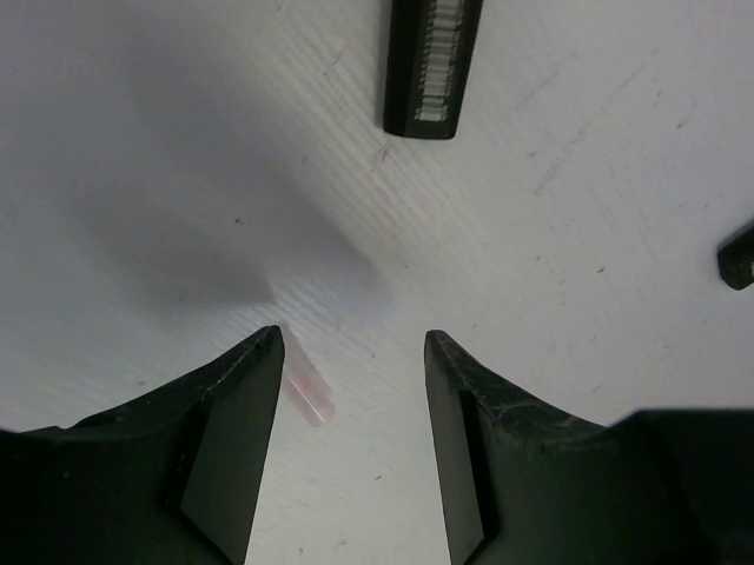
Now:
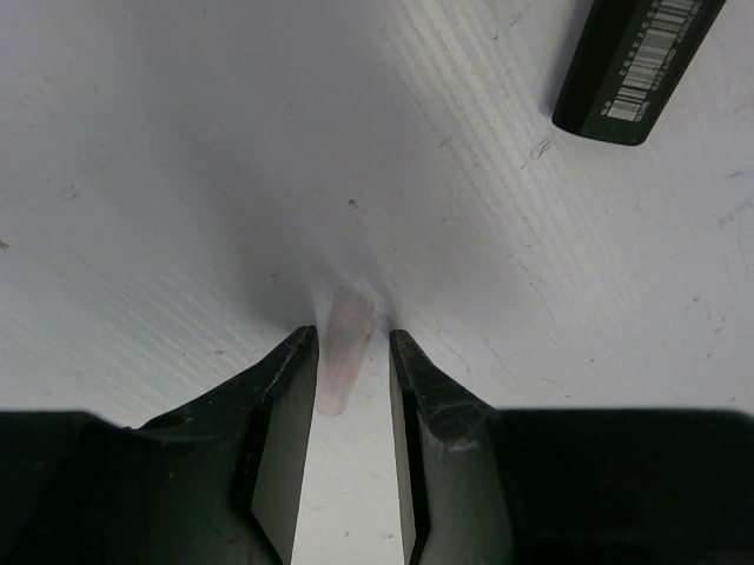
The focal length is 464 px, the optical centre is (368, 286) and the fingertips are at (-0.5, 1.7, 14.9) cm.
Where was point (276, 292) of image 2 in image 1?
[184, 314]
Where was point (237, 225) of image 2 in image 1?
[139, 256]
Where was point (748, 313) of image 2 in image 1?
[580, 262]
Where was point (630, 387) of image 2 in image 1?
[512, 345]
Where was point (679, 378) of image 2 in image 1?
[547, 328]
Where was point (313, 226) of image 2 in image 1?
[208, 247]
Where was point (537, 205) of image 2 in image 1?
[392, 199]
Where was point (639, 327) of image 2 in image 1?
[502, 290]
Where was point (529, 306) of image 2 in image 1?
[408, 287]
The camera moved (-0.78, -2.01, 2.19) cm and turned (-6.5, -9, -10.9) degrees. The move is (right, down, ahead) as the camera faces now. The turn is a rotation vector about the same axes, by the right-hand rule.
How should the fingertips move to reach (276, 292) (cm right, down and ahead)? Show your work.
In image 1: (184, 314)
Lens distortion: small
Corrected for the turn = (184, 314) rotated by (6.5, 9, 10.9) degrees = (266, 234)
Shift in y = 234 - 292 = -58 px
Pixels from centre = 234 - 286 = -52 px
Depth = (focal length * move down - pixels from centre * move ahead) / shift = (464 * (-2.01) - (-52) * 2.19) / (-58) = (-932.64 - (-113.88)) / (-58) = -818.76 / (-58) = 14.1 cm
Right of the camera = (x - centre x) * depth / focal length = (276 - 368) * 14.1 / 464 = -2.8 cm
Down from the camera = (y - centre y) * depth / focal length = (292 - 286) * 14.1 / 464 = 0.2 cm
Offset = (right, down, depth) - fingertips = (-2.8, 0.2, 14.1) - (-0.5, 1.7, 14.9) = (-2.3, -1.5, -0.8) cm
Between the fingers? maybe
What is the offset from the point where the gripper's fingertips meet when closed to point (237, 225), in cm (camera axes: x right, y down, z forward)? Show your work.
In image 1: (139, 256)
Lens distortion: small
Corrected for the turn = (139, 256) rotated by (6.5, 9, 10.9) degrees = (234, 172)
Shift in y = 172 - 225 = -53 px
Pixels from centre = 172 - 286 = -114 px
Depth = (focal length * move down - pixels from centre * move ahead) / shift = (464 * (-2.01) - (-114) * 2.19) / (-53) = (-932.64 - (-249.66)) / (-53) = -682.98 / (-53) = 12.9 cm
Right of the camera = (x - centre x) * depth / focal length = (237 - 368) * 12.9 / 464 = -3.6 cm
Down from the camera = (y - centre y) * depth / focal length = (225 - 286) * 12.9 / 464 = -1.7 cm
Offset = (right, down, depth) - fingertips = (-3.6, -1.7, 12.9) - (-0.5, 1.7, 14.9) = (-3.1, -3.4, -2.0) cm
Between the fingers? no
